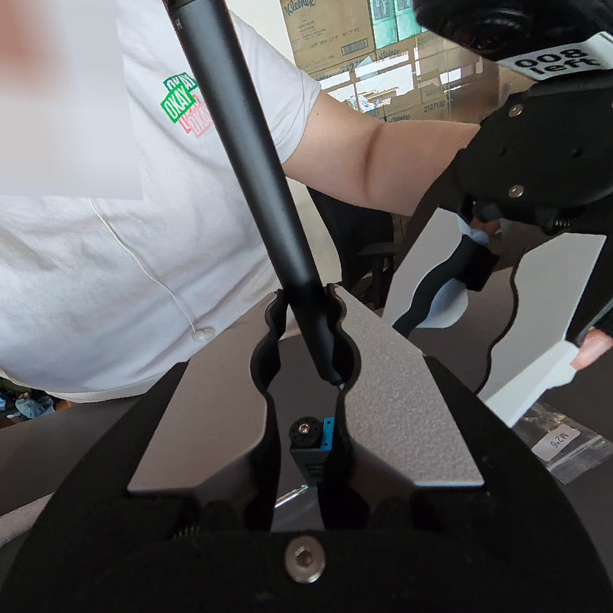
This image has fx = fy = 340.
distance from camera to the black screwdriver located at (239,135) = 10.7 cm
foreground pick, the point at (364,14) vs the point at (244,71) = the point at (244,71)
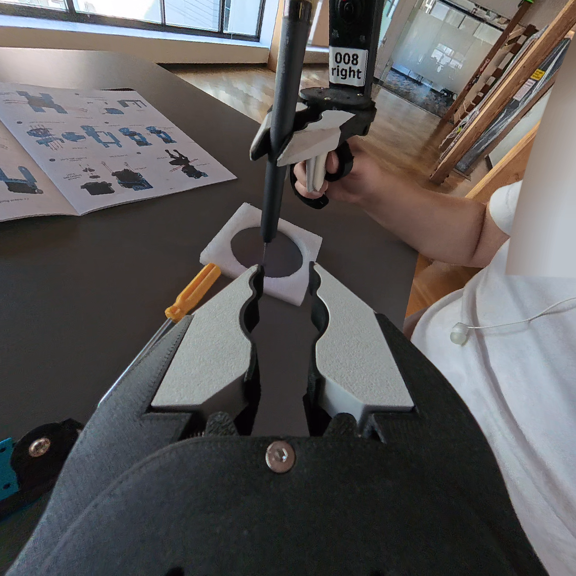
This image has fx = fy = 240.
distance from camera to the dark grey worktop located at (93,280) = 21.1 cm
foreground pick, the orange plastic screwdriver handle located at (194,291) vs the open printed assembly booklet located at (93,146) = the orange plastic screwdriver handle
